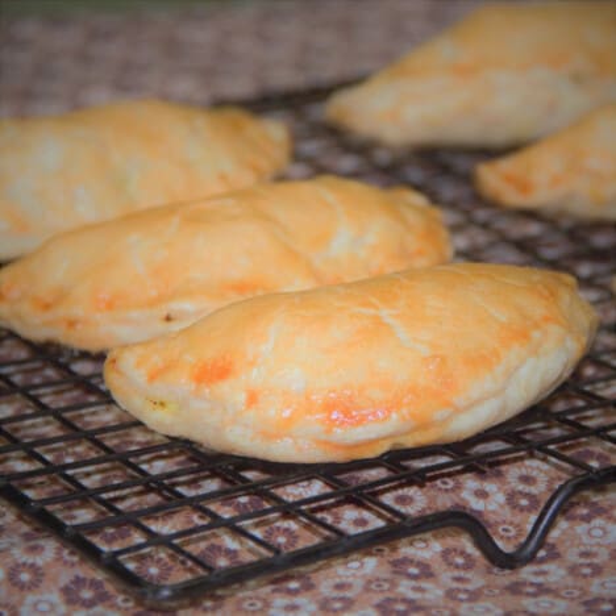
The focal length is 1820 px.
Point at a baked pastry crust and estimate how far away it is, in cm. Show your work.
Pixel: (361, 362)
Edges: (116, 398), (594, 327)
Size in the image = √((594 − 116)² + (398 − 327)²) = 483 px
Actual size ≈ 13.0 cm
Depth = focal length × actual size / size in the image = 1820 × 13.0 / 483 = 49.0 cm
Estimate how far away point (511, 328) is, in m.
0.498
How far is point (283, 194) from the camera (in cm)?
57.8
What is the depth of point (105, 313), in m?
0.542
